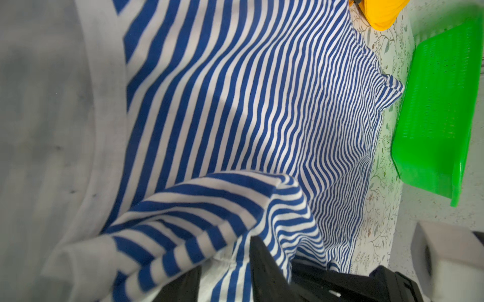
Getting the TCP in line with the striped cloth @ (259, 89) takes 2.1 centimeters to the right and 6.8 centimeters up.
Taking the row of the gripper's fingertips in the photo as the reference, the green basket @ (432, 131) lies above it.
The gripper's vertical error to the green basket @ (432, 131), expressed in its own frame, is 2.6 centimeters down.
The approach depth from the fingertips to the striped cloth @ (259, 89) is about 7.0 centimeters.
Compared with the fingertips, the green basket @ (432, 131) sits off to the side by 37.6 centimeters to the right.
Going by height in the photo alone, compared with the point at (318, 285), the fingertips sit higher.
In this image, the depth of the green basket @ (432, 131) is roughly 31.6 centimeters.
